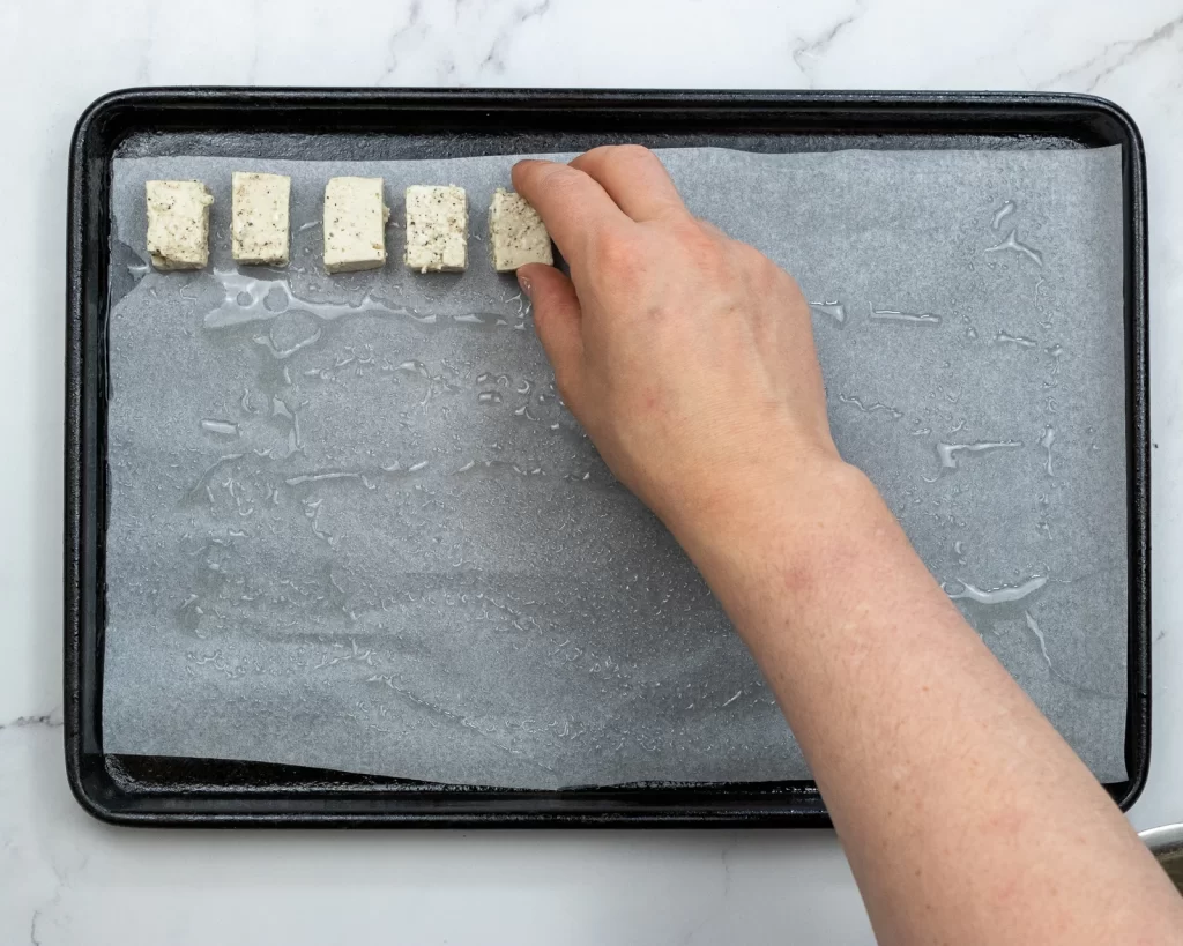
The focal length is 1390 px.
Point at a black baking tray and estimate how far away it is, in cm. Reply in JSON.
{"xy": [478, 138], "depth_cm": 52.9}
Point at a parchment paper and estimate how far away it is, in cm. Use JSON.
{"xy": [500, 526], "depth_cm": 51.5}
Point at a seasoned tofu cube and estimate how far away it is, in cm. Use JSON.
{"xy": [354, 225], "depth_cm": 50.7}
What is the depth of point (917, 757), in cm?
38.1
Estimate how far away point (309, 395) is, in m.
0.516
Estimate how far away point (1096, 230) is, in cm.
52.3
